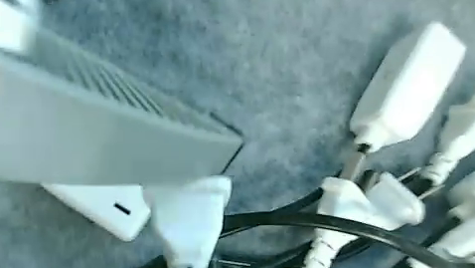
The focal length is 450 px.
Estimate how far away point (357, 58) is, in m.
0.212
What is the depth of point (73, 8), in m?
0.199
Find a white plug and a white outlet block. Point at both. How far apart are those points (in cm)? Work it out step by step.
White plug: at (416, 71), depth ≈ 18.1 cm
White outlet block: at (116, 208), depth ≈ 16.8 cm
Offset in the image plane ≈ 13.0 cm
Depth offset = 18.1 - 16.8 = 1.3 cm
Total distance = √(offset in the image plane² + depth offset²) = √(13.0² + 1.3²) = 13.1 cm
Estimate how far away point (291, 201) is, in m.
0.200
